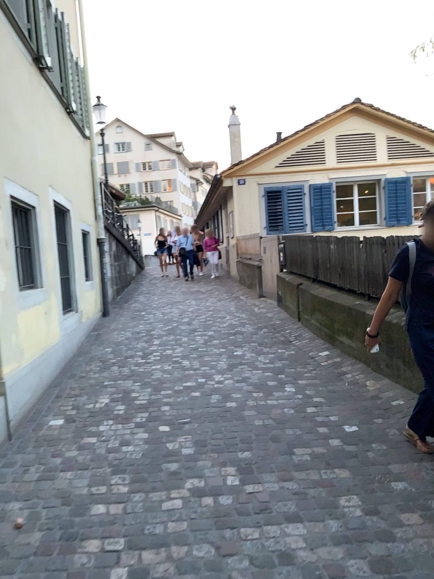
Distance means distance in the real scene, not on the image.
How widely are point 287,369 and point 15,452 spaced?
266 centimetres

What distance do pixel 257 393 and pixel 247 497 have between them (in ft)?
5.45

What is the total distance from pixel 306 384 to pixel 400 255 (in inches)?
76.6

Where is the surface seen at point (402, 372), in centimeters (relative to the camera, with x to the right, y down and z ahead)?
(154, 69, 417)

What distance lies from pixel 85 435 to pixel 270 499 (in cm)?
145

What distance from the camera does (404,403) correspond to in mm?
3806

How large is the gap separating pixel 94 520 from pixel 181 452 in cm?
81

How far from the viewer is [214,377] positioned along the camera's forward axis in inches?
189

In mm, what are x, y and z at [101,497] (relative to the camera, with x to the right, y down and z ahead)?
(-604, 1089, 2652)

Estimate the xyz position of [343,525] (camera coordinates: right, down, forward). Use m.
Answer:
(0.59, 1.10, 2.37)

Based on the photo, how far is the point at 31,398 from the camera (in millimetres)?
3952

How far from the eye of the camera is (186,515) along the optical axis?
2.46 metres

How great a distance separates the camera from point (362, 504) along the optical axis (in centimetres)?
254

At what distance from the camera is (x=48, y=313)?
4806 mm

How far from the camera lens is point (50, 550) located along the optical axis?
221 cm

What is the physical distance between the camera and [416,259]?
2.76m

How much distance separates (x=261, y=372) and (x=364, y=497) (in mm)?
2347

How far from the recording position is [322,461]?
2.99m
